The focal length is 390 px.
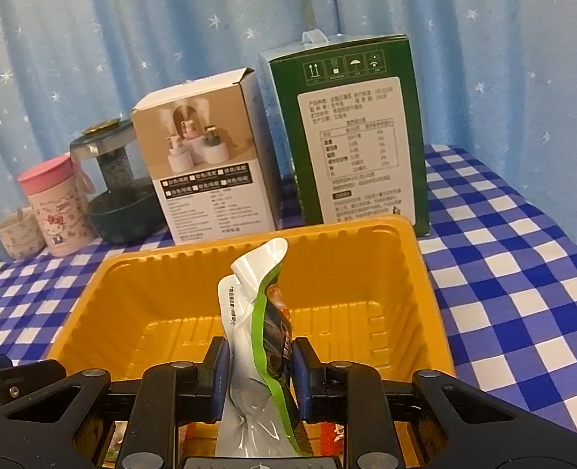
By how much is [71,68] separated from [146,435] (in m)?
0.89

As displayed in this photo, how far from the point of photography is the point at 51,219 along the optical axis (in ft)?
1.72

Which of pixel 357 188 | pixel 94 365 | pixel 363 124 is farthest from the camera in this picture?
pixel 357 188

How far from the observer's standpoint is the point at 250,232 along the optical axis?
0.49 meters

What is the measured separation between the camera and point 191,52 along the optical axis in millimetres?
702

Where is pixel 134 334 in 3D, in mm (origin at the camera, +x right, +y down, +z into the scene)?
(-140, 91, 340)

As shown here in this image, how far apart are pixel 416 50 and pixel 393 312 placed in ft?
1.60

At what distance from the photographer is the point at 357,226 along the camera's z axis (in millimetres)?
309

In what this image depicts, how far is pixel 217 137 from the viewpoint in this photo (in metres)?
0.43

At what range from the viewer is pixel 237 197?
464mm

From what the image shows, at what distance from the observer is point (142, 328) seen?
352 mm

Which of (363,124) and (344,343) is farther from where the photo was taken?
(363,124)

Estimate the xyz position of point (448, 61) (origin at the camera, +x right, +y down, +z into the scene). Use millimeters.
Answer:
(275, -294, 601)

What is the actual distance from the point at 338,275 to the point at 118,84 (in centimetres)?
64.6

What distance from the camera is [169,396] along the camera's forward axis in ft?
0.25

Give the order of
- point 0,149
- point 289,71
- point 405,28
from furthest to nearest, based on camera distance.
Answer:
point 0,149 → point 405,28 → point 289,71

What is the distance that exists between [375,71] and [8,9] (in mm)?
895

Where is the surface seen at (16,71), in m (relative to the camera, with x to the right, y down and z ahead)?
(-0.644, -0.405, 0.745)

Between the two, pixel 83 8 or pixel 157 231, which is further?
pixel 83 8

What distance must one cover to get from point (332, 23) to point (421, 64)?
0.16m

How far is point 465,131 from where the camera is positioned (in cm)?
65.5

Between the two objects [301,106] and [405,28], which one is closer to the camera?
[301,106]

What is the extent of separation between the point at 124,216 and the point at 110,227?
0.100 ft
